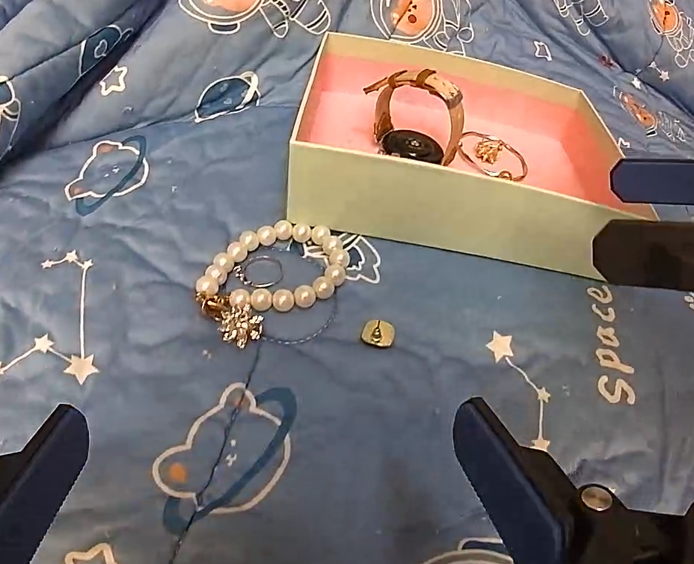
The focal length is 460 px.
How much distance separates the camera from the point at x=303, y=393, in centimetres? Around 17.2cm.
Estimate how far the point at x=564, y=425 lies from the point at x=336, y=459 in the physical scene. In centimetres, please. Around 10.1cm.
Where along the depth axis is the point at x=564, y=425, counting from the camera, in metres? Around 0.176m.
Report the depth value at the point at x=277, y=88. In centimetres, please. Around 30.3cm.
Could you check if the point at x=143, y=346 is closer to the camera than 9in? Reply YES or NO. YES.
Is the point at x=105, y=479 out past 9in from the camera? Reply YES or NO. NO.
